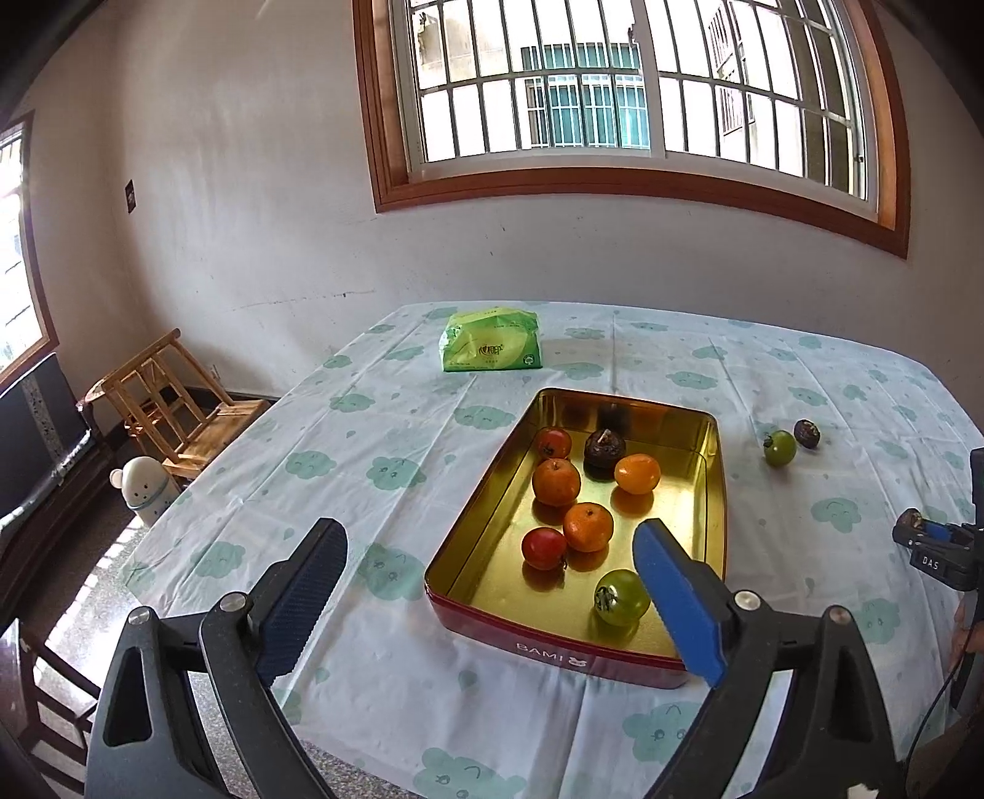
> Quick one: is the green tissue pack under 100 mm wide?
Yes
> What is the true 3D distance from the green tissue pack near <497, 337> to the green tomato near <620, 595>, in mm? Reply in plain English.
Best guess: 368 mm.
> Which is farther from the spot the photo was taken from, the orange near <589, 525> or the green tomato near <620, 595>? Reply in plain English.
The orange lies farther out.
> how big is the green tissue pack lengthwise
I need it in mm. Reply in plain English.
Estimated 131 mm.
